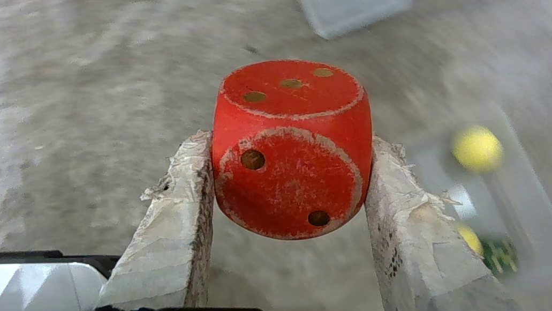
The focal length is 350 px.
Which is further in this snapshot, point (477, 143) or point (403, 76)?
point (403, 76)

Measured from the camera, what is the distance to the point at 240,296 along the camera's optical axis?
0.59 m

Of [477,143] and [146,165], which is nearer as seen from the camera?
[477,143]

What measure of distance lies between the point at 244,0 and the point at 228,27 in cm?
6.4

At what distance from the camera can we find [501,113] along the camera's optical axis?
1.862 ft

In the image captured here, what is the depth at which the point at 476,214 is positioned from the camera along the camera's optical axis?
60.3 cm

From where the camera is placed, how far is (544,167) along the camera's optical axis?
24.17 inches

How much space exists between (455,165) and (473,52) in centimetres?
21.6

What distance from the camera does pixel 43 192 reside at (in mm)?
632

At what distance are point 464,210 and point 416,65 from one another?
27.4cm

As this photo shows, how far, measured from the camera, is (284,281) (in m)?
0.59

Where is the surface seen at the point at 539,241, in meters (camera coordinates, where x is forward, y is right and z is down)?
(0.568, 0.424, 0.138)

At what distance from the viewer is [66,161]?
641mm

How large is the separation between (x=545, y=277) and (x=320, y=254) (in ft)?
1.22

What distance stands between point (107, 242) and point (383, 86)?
586 mm

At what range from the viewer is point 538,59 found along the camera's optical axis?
2.132 ft

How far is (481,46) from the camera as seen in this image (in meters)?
0.66

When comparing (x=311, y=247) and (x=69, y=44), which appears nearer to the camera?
(x=311, y=247)

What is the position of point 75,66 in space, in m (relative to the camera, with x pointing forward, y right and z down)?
(0.675, -0.407, -0.180)

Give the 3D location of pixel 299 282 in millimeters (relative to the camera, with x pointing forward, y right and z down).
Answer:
(591, 39, 220)

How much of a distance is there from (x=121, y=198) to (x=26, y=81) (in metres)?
0.32
